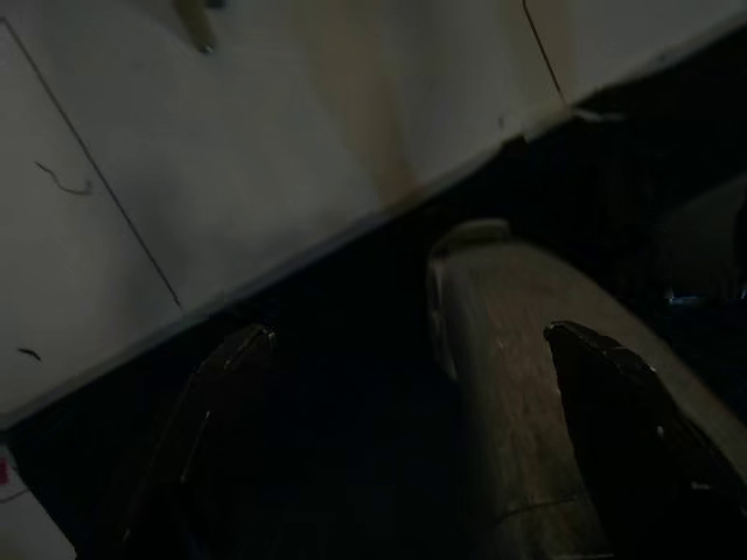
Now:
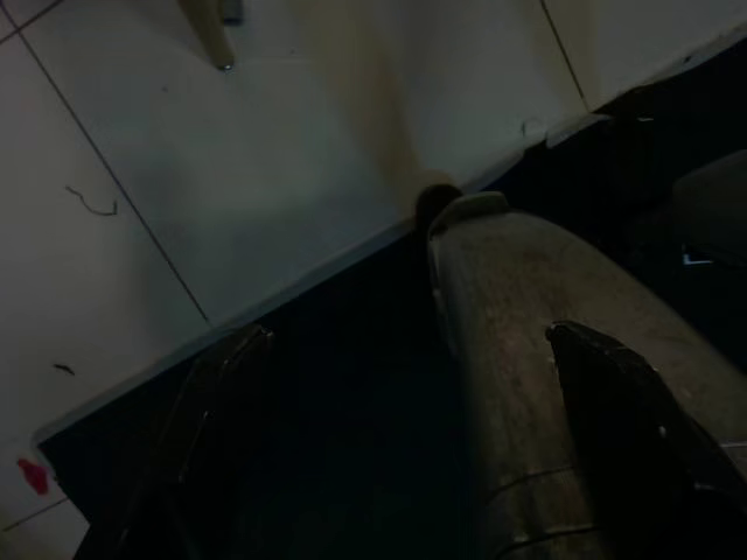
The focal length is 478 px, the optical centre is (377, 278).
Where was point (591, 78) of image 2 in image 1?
[568, 74]
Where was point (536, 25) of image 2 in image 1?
[516, 20]
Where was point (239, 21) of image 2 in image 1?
[222, 4]
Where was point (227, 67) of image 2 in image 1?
[208, 48]
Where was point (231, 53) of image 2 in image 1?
[214, 38]
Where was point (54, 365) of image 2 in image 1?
[19, 349]
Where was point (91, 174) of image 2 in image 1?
[64, 152]
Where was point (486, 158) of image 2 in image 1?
[465, 149]
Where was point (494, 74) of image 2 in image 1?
[474, 66]
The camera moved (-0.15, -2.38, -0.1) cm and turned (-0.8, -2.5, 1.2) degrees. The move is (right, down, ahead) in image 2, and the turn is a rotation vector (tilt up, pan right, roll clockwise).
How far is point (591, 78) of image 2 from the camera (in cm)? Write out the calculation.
Match in image 1: (568, 74)
Lens distortion: small
With the camera's turn undone = (568, 74) rotated by (0.8, 2.5, -1.2) degrees = (589, 58)
Parallax in y = 58 - 78 = -20 px
Pixels from centre = 58 - 278 = -220 px
Depth = (focal length · move down - pixels from centre · move ahead) / parallax = (478 · (-2.38) - (-220) · (-0.1)) / (-20) = (-1137.64 - 22) / (-20) = -1159.64 / (-20) = 58.0 cm
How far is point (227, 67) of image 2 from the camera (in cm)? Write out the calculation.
Match in image 1: (208, 48)
Lens distortion: small
With the camera's turn undone = (208, 48) rotated by (0.8, 2.5, -1.2) degrees = (225, 47)
Parallax in y = 47 - 67 = -20 px
Pixels from centre = 47 - 278 = -231 px
Depth = (focal length · move down - pixels from centre · move ahead) / parallax = (478 · (-2.38) - (-231) · (-0.1)) / (-20) = (-1137.64 - 23.1) / (-20) = -1160.74 / (-20) = 58.0 cm
